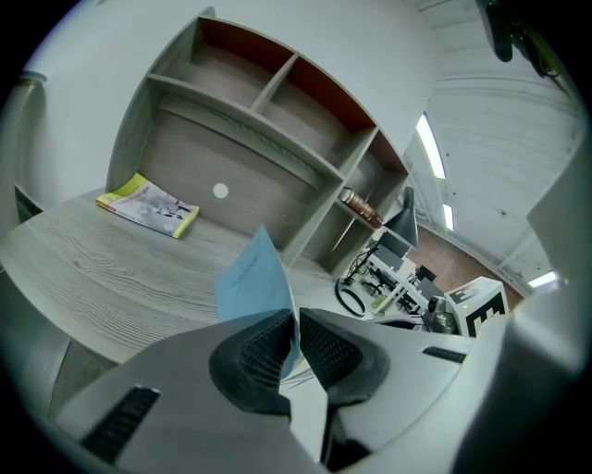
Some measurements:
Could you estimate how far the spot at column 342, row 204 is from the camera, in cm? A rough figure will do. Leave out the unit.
42
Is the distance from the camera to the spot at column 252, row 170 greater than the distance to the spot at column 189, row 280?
Yes.
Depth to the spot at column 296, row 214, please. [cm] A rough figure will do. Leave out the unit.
55
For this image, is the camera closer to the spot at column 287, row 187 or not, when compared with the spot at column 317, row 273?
Yes.
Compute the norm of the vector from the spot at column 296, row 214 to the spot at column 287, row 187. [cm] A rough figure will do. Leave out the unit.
11
